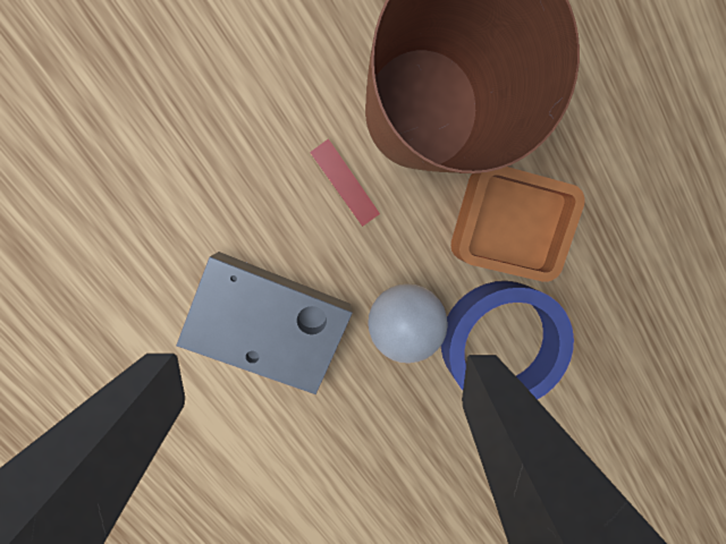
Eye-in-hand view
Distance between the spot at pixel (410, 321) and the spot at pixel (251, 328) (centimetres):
11 centimetres
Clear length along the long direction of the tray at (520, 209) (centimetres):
7 centimetres
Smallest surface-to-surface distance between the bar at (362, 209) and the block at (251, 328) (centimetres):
6 centimetres
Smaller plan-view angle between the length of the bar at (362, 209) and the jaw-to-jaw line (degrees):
54°
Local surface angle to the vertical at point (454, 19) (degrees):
4°
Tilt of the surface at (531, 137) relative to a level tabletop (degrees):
87°
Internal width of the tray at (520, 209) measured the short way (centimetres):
6 centimetres
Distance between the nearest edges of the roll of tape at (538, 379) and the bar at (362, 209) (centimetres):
9 centimetres
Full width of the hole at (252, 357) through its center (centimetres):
1 centimetre
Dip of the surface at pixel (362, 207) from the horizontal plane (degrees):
0°
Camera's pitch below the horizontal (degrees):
77°
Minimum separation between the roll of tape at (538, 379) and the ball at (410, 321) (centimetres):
1 centimetre
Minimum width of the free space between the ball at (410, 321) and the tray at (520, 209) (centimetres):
3 centimetres
